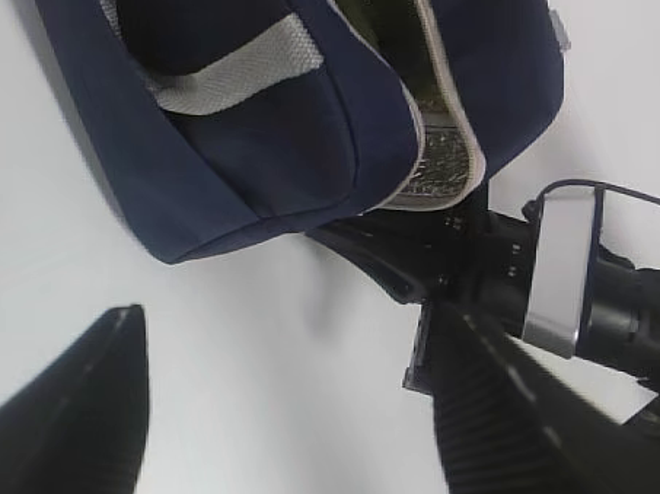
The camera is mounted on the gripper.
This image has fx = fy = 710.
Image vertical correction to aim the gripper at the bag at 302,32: Up.
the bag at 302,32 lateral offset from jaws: 8 mm to the right.
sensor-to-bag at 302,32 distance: 241 mm.
